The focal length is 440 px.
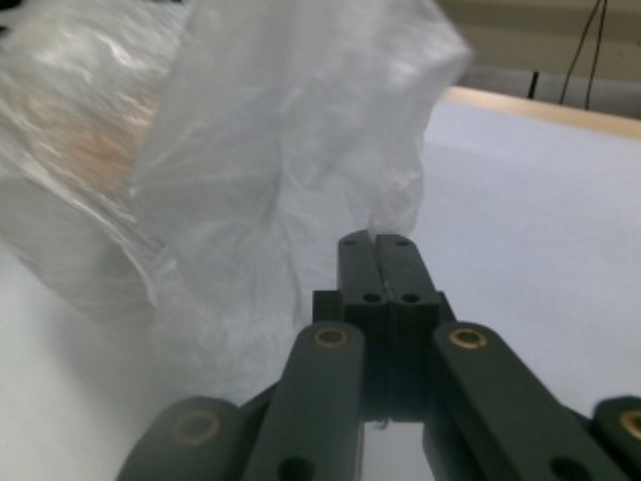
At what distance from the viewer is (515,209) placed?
297mm

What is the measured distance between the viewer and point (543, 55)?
1.354 m

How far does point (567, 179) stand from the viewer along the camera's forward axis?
0.310 metres

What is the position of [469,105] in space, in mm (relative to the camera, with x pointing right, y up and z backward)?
(147, 134, -424)

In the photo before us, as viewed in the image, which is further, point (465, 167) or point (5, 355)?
point (465, 167)

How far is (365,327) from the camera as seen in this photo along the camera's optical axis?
0.081 m

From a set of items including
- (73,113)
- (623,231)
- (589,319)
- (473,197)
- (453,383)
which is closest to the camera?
(453,383)

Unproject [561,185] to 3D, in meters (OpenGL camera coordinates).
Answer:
(0.174, 0.040, -0.306)

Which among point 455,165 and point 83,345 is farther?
point 455,165

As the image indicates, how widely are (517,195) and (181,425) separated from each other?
11.97 inches

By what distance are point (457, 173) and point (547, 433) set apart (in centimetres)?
31.2

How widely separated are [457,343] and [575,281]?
214mm

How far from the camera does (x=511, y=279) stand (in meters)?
0.252

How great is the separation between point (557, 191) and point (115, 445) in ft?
1.035

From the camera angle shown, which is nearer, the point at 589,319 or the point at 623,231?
the point at 589,319

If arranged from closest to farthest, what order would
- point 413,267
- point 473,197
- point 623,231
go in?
point 413,267 → point 623,231 → point 473,197

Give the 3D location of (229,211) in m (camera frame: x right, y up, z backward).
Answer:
(-0.033, 0.011, -0.160)

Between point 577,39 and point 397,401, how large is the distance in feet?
5.069

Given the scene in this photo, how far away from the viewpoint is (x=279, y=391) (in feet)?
0.193

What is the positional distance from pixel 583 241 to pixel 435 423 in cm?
24.0

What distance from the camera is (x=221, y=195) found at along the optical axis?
0.518ft

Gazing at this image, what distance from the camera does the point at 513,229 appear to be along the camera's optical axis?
0.926ft

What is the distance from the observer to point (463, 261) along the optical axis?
270 mm
